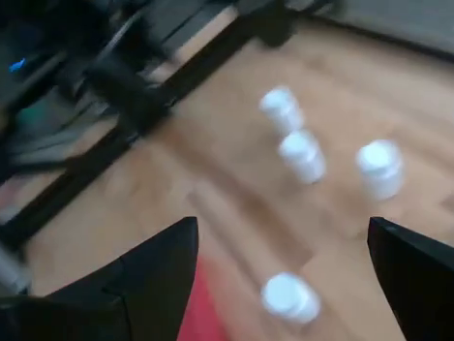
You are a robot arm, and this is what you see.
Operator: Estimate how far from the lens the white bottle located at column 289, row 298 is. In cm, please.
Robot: 30.0 centimeters
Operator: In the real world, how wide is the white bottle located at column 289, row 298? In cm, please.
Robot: 4.1 centimeters
